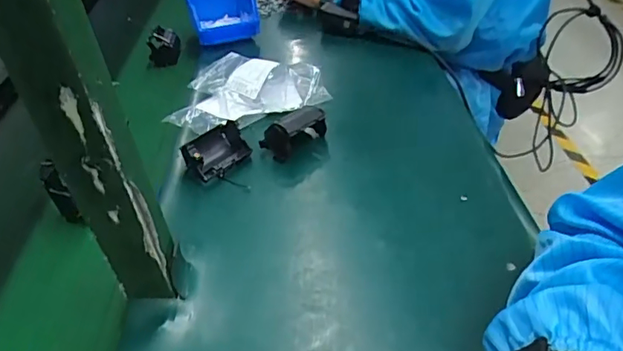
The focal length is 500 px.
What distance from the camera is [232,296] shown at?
16.46 inches

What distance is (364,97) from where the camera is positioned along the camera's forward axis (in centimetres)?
82.4

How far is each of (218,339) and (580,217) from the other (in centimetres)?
26.9

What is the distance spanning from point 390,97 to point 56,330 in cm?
59.6

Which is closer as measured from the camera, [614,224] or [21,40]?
[21,40]

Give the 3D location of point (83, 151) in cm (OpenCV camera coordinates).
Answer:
(-14.6, -1.6, 31.3)

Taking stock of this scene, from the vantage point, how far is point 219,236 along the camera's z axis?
473mm

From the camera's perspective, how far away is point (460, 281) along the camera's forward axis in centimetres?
42.2

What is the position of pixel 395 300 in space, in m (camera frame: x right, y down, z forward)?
(0.068, 0.102, 0.412)

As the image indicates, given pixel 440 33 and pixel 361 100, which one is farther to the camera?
pixel 361 100

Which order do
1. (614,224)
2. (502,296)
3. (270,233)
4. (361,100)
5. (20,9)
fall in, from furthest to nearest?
1. (361,100)
2. (270,233)
3. (502,296)
4. (614,224)
5. (20,9)

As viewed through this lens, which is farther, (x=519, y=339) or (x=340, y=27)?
(x=340, y=27)

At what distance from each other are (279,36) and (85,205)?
61.7 centimetres

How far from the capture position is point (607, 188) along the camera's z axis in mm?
349

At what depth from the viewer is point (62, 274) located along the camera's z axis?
44.9 cm

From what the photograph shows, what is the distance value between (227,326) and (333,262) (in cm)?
11.0

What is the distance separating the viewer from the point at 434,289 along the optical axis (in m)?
0.418

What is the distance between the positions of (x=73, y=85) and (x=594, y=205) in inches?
13.00

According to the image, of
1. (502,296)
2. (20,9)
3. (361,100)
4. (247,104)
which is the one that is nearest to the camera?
(20,9)

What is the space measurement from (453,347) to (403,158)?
0.781 feet

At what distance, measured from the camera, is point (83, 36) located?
0.289 m

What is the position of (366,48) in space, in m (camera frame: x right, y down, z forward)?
(0.087, -0.200, 0.802)

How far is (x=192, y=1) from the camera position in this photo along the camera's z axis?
34.95 inches
